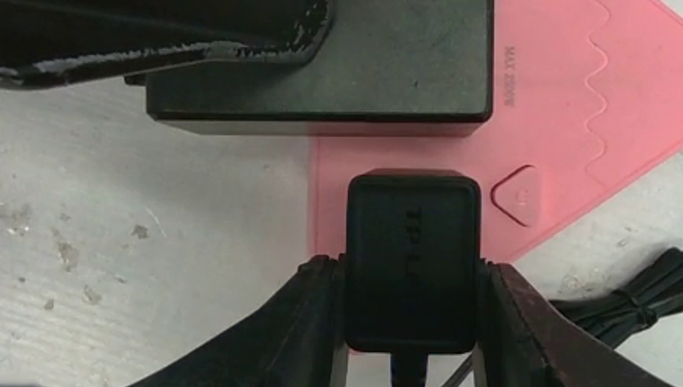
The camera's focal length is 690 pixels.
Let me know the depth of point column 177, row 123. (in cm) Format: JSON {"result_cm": 15}
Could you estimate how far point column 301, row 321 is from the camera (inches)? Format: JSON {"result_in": 4}
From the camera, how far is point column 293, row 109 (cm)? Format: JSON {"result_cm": 14}
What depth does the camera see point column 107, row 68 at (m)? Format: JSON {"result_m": 0.09}
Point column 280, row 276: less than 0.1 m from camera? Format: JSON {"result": false}
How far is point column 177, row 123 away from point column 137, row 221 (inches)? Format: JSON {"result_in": 3}
